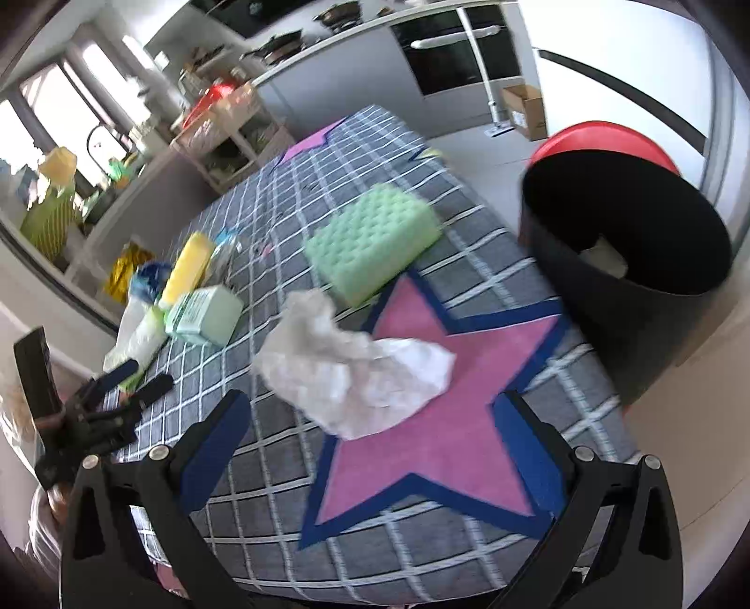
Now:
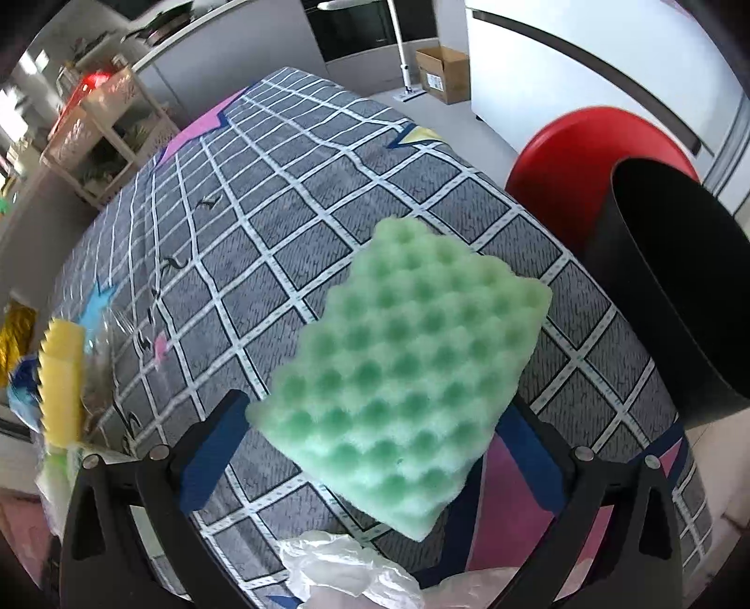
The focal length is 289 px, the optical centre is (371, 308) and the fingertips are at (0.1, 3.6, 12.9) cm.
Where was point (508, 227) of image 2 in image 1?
[448, 195]
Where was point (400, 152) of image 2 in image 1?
[414, 163]
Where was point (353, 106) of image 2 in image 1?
[403, 136]
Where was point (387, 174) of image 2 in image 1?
[404, 174]
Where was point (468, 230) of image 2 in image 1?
[428, 197]
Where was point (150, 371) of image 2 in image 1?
[256, 262]
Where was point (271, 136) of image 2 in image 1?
[353, 152]
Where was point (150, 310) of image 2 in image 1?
[264, 235]
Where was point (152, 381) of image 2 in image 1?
[255, 266]
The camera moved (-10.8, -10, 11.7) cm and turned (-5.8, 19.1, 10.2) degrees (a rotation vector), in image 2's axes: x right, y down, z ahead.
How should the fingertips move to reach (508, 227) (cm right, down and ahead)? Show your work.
Same point in image 1: (448, 195)
Lens distortion: large, but it has little effect on this depth
Corrected for the turn = (448, 195) rotated by (5.8, -19.1, -10.2) degrees = (327, 159)
Shift in x = 327 - 508 = -181 px
Pixels from centre = 327 - 371 = -44 px
Depth = (focal length × move right - pixels from centre × move ahead) / shift = (289 × (-10.8) - (-44) × 11.7) / (-181) = (-3121.2 - (-514.8)) / (-181) = -2606.4 / (-181) = 14.4 cm
Right of the camera ≈ 7.7 cm
Down from the camera ≈ -4.5 cm
Offset = (right, down, depth) - fingertips = (7.7, -4.5, 14.4) - (0.1, 3.6, 12.9) = (7.6, -8.1, 1.5) cm
Between the fingers? no
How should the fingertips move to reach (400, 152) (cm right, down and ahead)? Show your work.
Same point in image 1: (414, 163)
Lens distortion: large, but it has little effect on this depth
Corrected for the turn = (414, 163) rotated by (5.8, -19.1, -10.2) degrees = (285, 124)
Shift in x = 285 - 400 = -115 px
Pixels from centre = 285 - 371 = -86 px
Depth = (focal length × move right - pixels from centre × move ahead) / shift = (289 × (-10.8) - (-86) × 11.7) / (-115) = (-3121.2 - (-1006.2)) / (-115) = -2115 / (-115) = 18.4 cm
Right of the camera ≈ 2.1 cm
Down from the camera ≈ -11.2 cm
Offset = (right, down, depth) - fingertips = (2.1, -11.2, 18.4) - (0.1, 3.6, 12.9) = (2.0, -14.8, 5.5) cm
Between the fingers? no
